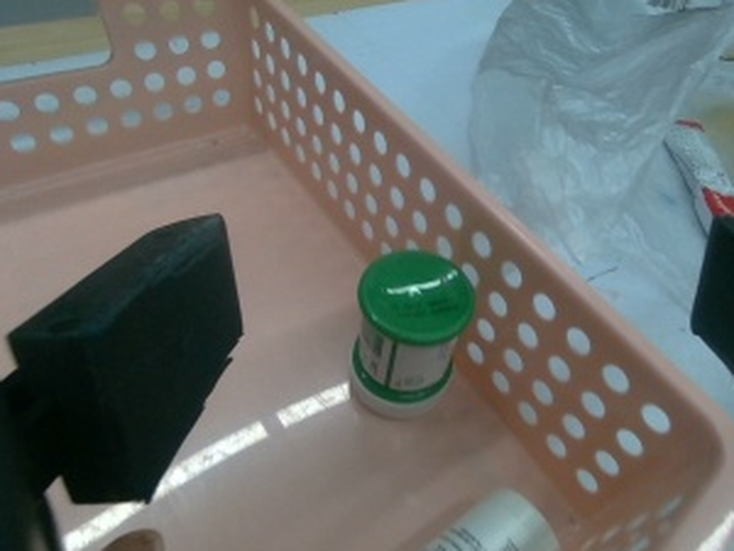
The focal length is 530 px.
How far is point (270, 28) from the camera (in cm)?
24.0
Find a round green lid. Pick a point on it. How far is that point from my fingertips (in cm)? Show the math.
Where the fingertips would meet: pixel (464, 251), depth ≈ 10.8 cm
Round green lid: pixel (417, 297), depth ≈ 17.7 cm
Forward = object depth - fingertip depth = 17.7 - 10.8 = 6.9 cm
Right of the fingertips ≈ -1.3 cm
Down from the fingertips ≈ 1.2 cm
Straight-line distance = √(forward² + right² + down²) = √(6.9² + (-1.3)² + 1.2²) = 7.1 cm
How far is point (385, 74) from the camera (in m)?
0.358
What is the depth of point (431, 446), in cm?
20.1
